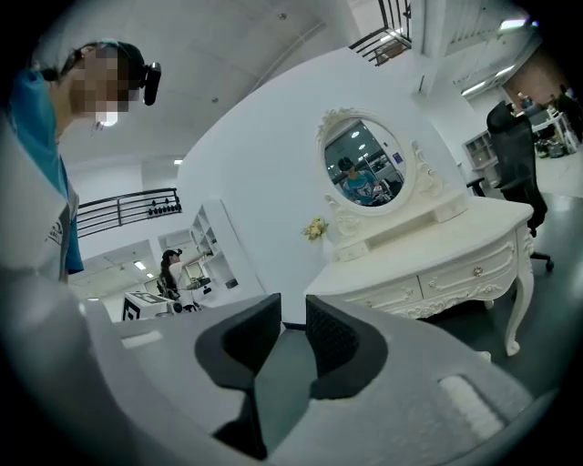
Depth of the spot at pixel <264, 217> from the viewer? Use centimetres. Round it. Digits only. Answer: 124
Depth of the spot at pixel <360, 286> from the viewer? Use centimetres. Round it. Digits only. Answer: 45
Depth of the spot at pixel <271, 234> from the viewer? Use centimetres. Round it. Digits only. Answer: 123
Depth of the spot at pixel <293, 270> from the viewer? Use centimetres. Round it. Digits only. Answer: 118
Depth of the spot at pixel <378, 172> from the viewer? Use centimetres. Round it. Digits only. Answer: 68
